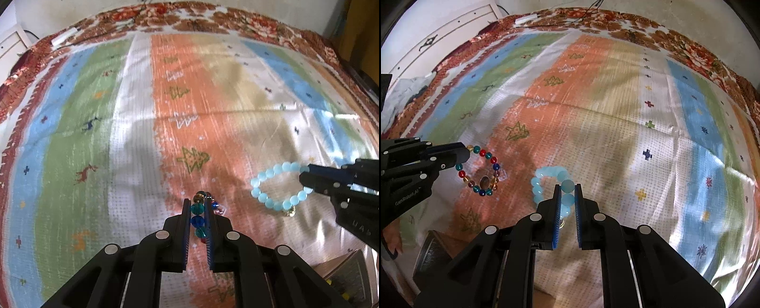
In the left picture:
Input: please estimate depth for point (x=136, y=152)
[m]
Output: Depth: 0.201m.
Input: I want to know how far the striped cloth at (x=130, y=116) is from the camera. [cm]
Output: 23.4cm or so.
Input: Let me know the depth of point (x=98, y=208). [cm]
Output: 15.5cm.
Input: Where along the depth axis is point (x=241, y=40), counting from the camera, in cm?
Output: It's roughly 49.2cm from the lens.
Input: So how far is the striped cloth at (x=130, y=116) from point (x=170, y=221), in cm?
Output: About 18.9cm, straight-line.
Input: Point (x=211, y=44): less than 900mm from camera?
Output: yes
